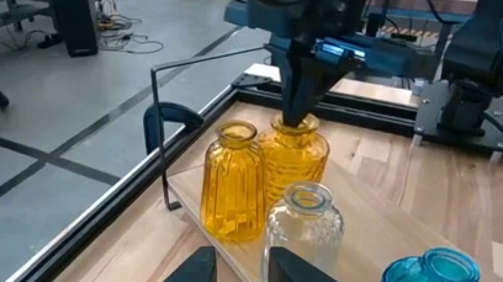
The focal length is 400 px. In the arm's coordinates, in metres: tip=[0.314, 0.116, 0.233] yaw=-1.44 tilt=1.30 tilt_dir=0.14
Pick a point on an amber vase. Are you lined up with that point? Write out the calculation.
Amber vase: at (231, 200)
Going straight down, the gripper lands: below the image
Error right in the image ~ 0.004 m
Error up in the image ~ 0.219 m
Image right, in the arm's axes = (cos(yaw), sin(yaw)) = (cos(-1.44), sin(-1.44)) = (0.130, -0.991)
Image up, in the arm's axes = (-sin(yaw), cos(yaw)) = (0.991, 0.130)
Move = error right * image right + error up * image up = 0.004 * (0.130, -0.991) + 0.219 * (0.991, 0.130) = (0.218, 0.025) m
Goal = tip + move = (0.314, 0.116) + (0.218, 0.025) = (0.532, 0.141) m
Distance to move = sqrt(0.218**2 + 0.025**2) = 0.219 m
Lined up (within 0.02 m)? 0.219 >= 0.02, so no
